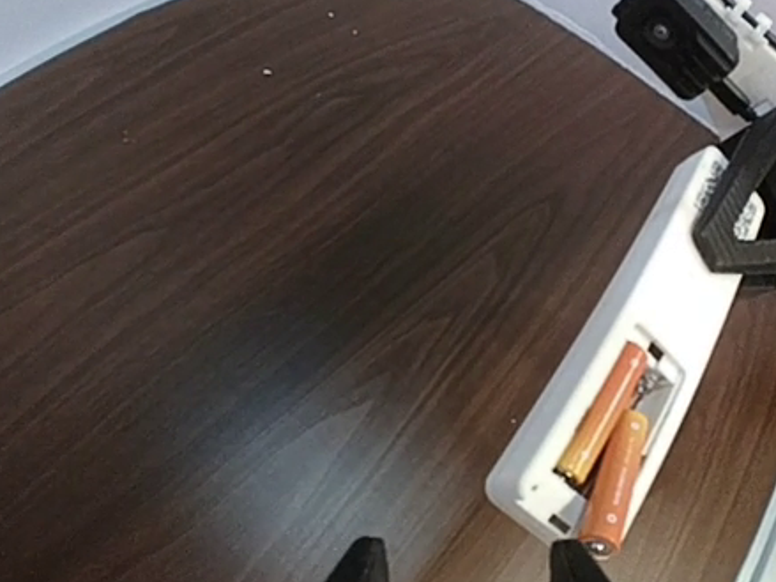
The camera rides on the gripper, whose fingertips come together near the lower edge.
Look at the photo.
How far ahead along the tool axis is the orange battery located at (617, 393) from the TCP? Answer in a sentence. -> Depth-wise, along the approach, the orange battery located at (617, 393) lies in front of the fingers by 2.3 in.
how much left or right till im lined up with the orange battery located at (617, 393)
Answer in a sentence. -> The side offset from the fingertips to the orange battery located at (617, 393) works out to 1.5 in right.
